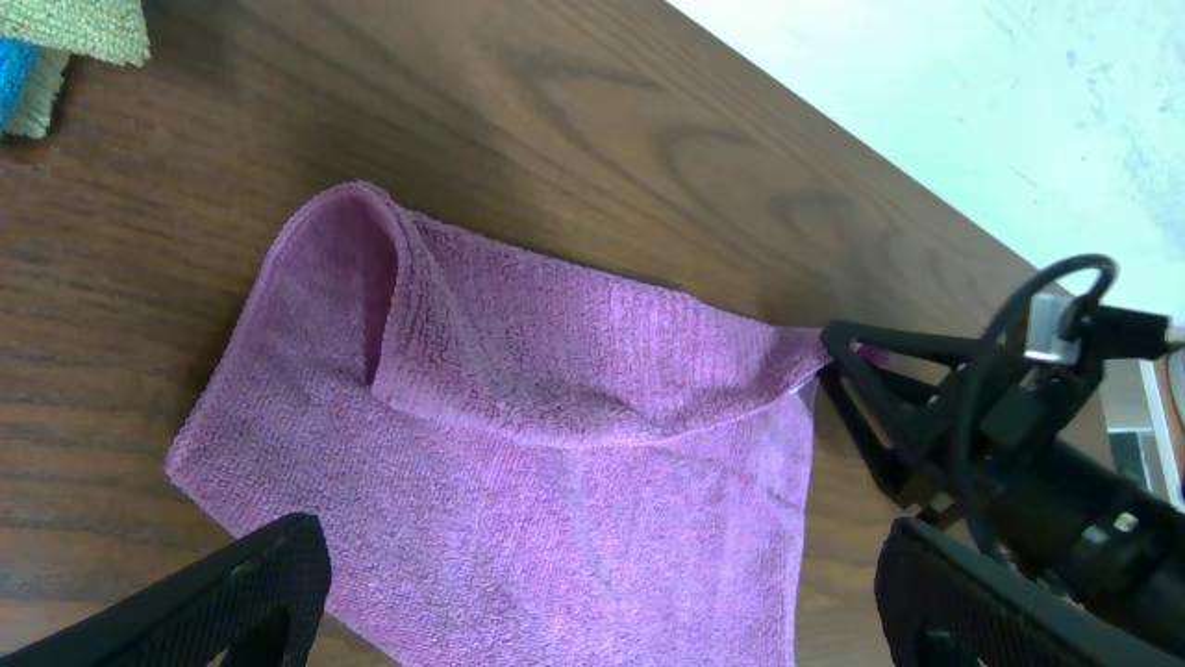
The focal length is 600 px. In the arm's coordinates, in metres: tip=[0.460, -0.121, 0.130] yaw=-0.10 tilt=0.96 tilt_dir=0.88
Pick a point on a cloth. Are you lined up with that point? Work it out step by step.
Cloth: at (528, 423)
Going straight down, the gripper lands at: (346, 530)
Gap right in the picture ≈ 0.058 m
Gap up in the picture ≈ 0.038 m
Picture right, in the arm's axes = (cos(yaw), sin(yaw)) = (cos(-0.10), sin(-0.10)) = (0.995, -0.100)
Picture up, in the arm's axes = (-sin(yaw), cos(yaw)) = (0.100, 0.995)
Move = gap right * picture right + gap up * picture up = 0.058 * (0.995, -0.100) + 0.038 * (0.100, 0.995) = (0.062, 0.032) m
Target = tip + move = (0.460, -0.121) + (0.062, 0.032) = (0.522, -0.089) m
Length of the move = sqrt(0.062^2 + 0.032^2) = 0.070 m
Lined up (within 0.02 m)? 0.070 >= 0.02, so no
